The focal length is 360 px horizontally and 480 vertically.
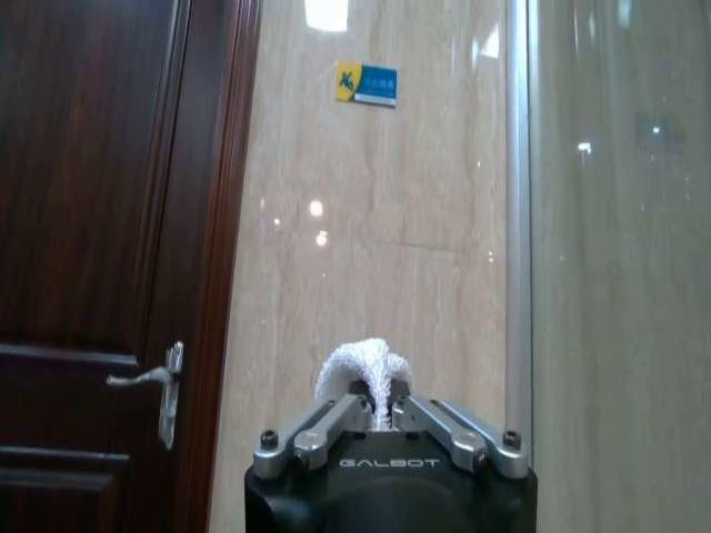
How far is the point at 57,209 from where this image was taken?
705 mm

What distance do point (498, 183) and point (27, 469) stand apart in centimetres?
95.1

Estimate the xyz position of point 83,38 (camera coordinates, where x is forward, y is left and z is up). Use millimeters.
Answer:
(756, 589, 377)

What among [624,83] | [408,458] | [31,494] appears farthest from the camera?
[624,83]

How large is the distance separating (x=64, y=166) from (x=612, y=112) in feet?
3.64

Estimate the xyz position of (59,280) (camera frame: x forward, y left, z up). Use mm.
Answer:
(688, 584, -8)

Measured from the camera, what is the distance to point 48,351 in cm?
66.8

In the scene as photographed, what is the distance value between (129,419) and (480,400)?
647 millimetres

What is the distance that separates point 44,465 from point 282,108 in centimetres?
65.1

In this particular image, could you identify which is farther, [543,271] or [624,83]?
[624,83]

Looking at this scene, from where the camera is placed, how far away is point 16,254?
0.69 meters

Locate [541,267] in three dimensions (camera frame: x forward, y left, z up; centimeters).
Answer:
(65.4, -32.9, 1.0)

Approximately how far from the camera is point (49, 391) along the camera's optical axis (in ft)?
2.18

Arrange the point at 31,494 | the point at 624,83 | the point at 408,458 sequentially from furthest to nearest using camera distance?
the point at 624,83 → the point at 31,494 → the point at 408,458

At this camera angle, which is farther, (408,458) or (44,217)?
(44,217)

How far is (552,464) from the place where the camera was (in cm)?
60.4

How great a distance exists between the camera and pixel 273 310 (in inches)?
24.55

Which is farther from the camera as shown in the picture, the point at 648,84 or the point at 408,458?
the point at 648,84

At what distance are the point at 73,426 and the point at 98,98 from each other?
495 mm

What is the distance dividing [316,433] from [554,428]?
613 mm

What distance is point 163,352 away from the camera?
0.69 m

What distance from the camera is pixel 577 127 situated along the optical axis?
0.71 meters

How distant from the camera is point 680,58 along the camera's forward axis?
764mm
